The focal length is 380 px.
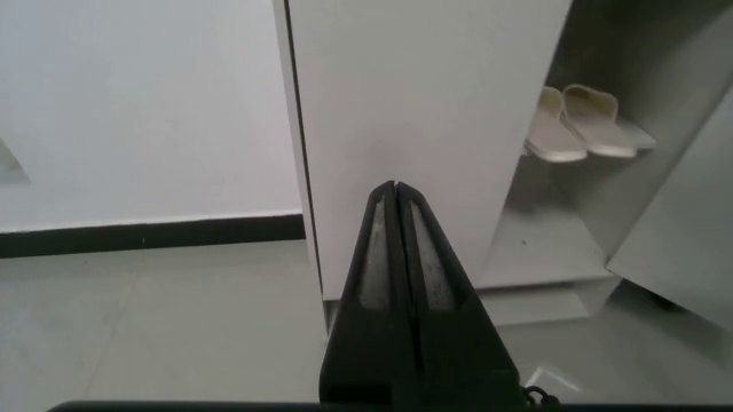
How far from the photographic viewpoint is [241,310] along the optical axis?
0.714 m

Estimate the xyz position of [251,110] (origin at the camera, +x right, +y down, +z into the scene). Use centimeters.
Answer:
(-19.3, -17.0, 64.3)

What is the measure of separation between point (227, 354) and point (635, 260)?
680 millimetres

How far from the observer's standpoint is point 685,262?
52.6cm

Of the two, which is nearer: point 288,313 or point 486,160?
point 486,160

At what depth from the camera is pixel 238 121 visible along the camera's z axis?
65.4 centimetres

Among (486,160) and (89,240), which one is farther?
(89,240)

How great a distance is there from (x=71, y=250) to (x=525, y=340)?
934 mm

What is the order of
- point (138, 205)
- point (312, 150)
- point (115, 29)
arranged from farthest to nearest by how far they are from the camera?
1. point (138, 205)
2. point (115, 29)
3. point (312, 150)

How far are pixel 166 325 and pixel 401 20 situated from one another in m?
0.663

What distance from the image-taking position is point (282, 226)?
31.76 inches

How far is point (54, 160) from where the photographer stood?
67.2 cm

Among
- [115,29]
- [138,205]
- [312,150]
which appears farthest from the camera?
[138,205]

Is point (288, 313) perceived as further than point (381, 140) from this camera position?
Yes

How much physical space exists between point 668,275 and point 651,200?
0.411ft

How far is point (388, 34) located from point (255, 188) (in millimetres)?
504

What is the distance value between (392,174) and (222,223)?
50.2 centimetres

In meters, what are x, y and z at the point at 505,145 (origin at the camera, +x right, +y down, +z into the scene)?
(0.155, -0.071, 0.415)

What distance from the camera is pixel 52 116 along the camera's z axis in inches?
24.40

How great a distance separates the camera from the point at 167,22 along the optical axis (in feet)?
1.781

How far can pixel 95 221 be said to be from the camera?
2.518ft

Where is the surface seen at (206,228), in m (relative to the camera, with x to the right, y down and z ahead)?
(-0.332, 0.038, 0.794)

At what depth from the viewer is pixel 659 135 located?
517 mm
